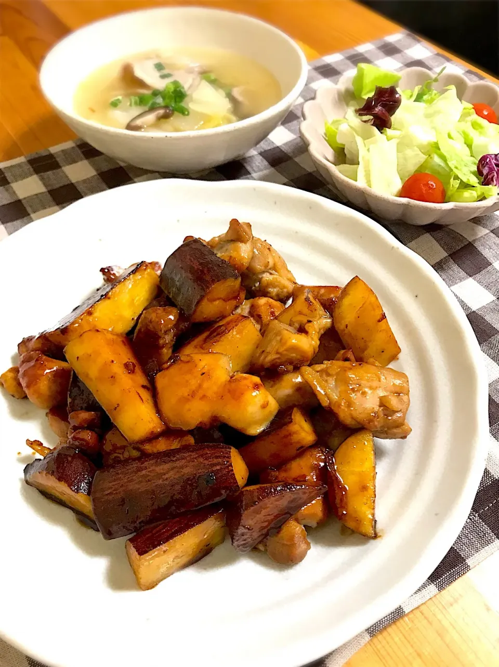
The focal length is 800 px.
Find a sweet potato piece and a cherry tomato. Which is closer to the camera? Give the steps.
Sweet potato piece: pixel (163, 487), depth: about 32.0 cm
Cherry tomato: pixel (423, 188), depth: about 48.6 cm
Depths: 32.0 < 48.6
Closer to the camera: sweet potato piece
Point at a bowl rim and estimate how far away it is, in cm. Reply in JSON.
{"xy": [188, 132], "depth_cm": 45.4}
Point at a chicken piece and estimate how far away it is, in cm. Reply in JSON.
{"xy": [362, 395], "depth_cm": 34.4}
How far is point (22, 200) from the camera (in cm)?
50.8
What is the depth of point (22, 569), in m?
0.32
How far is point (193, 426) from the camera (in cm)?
34.1
